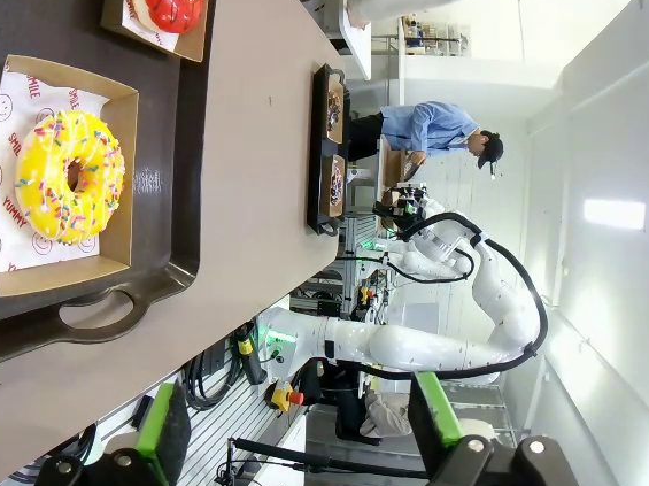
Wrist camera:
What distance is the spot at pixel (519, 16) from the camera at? about 3.92 m
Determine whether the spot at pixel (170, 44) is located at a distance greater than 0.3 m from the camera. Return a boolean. true
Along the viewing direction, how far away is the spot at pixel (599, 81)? about 3.02 m
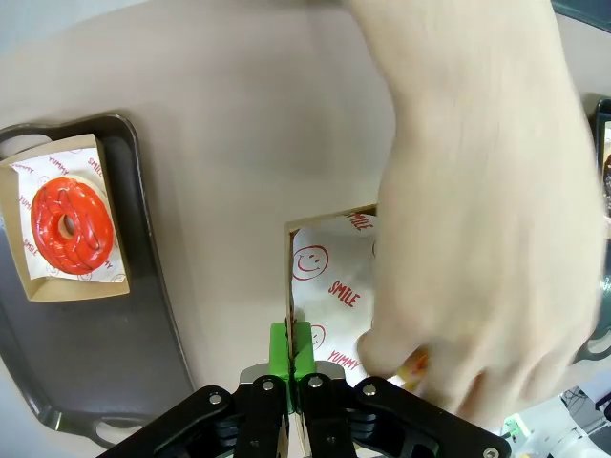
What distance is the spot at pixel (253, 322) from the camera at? about 0.35 m
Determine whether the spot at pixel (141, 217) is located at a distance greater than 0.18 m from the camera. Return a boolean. true
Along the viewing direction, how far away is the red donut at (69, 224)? about 0.26 m
